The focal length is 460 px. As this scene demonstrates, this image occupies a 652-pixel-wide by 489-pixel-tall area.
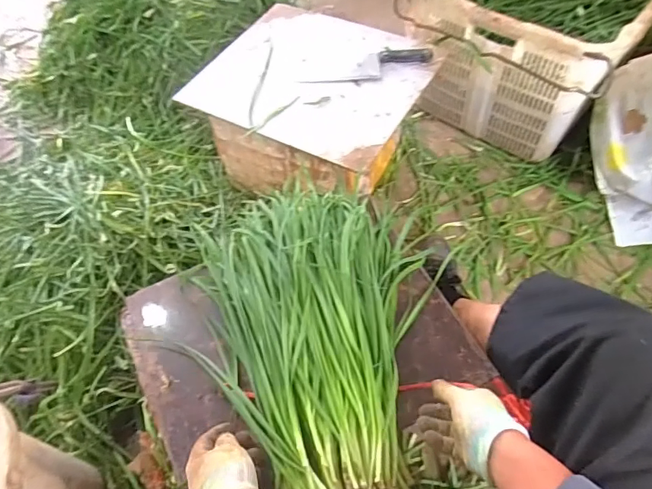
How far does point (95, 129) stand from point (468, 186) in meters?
1.041

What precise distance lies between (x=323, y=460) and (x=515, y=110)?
0.890 meters

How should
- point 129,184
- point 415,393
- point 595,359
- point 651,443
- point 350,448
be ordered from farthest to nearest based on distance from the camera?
point 129,184
point 415,393
point 350,448
point 595,359
point 651,443

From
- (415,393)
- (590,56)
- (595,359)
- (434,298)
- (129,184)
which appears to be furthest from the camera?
(129,184)

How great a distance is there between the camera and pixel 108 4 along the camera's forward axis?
51.24 inches

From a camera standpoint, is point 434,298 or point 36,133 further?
point 36,133

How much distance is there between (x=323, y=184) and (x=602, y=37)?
730 mm

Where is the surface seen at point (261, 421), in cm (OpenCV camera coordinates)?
(-8.0, 21.8, 56.4)

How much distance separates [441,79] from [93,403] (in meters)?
1.051

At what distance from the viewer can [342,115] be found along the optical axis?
2.954 ft

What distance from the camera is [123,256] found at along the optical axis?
100.3cm

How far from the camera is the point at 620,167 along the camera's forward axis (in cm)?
95.0

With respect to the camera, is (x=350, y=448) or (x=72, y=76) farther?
(x=72, y=76)

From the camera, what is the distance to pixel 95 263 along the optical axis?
0.971 metres

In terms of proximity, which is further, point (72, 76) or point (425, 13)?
point (72, 76)

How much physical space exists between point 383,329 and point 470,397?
14.4 centimetres

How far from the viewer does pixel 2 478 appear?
0.515m

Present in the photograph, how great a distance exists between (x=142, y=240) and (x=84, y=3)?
80.3 cm

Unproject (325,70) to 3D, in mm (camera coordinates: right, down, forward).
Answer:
(-1, -370, 972)

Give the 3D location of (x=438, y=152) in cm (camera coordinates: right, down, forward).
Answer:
(29.9, -24.4, 121.2)

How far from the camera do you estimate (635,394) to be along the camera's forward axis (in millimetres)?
435

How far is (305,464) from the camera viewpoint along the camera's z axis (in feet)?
1.689

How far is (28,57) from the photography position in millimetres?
1606
